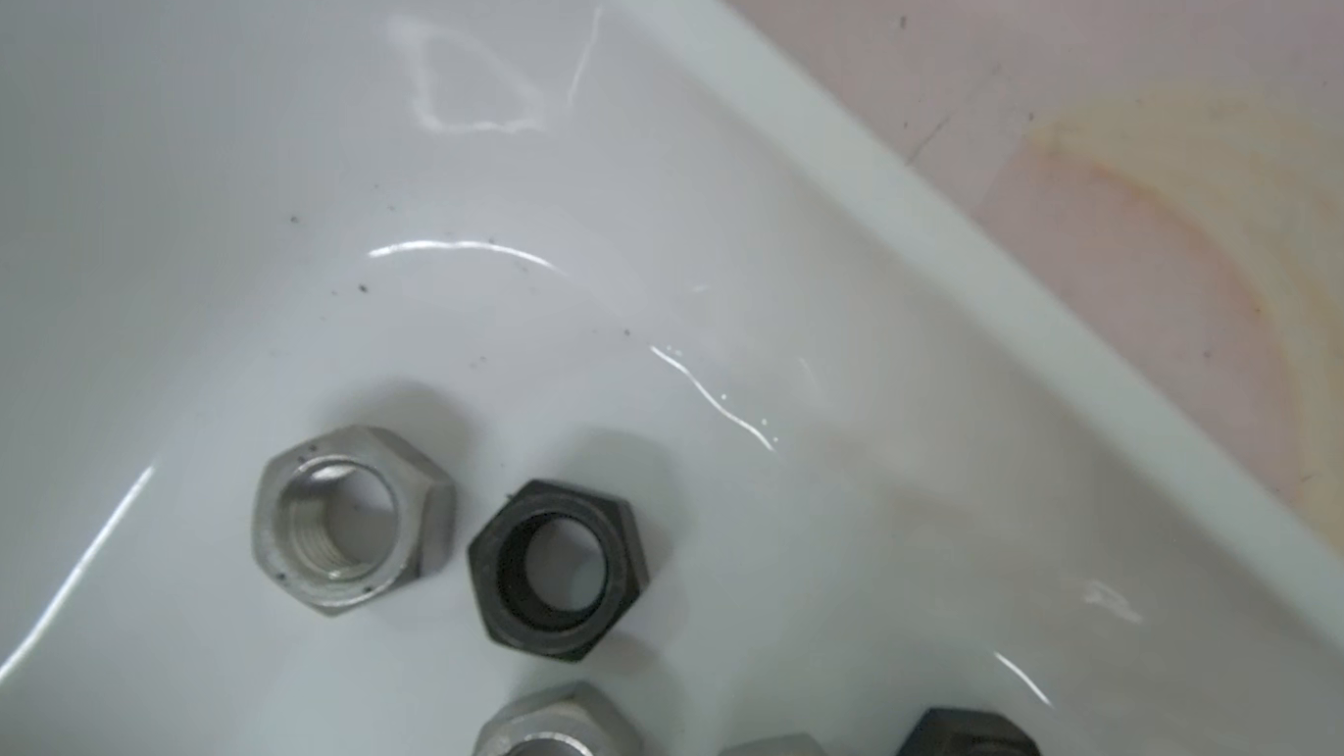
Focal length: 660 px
- Imagine wiping the image blank with a sideways stroke beginning at the left border. Does the silver nut at pixel column 337, row 567 vanish ahead of the centre point?
- yes
- If the robot kept only the right half of the image, would the silver nut at pixel column 337, row 567 still be visible?
- no
